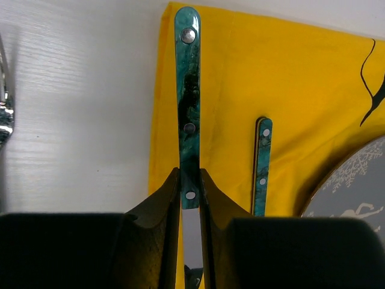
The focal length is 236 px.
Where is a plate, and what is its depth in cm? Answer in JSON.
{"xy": [355, 205], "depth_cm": 28.5}
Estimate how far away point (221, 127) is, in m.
0.179
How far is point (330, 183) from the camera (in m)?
0.243
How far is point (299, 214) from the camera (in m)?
0.244
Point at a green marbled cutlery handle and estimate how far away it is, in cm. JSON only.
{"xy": [187, 90], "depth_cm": 11.7}
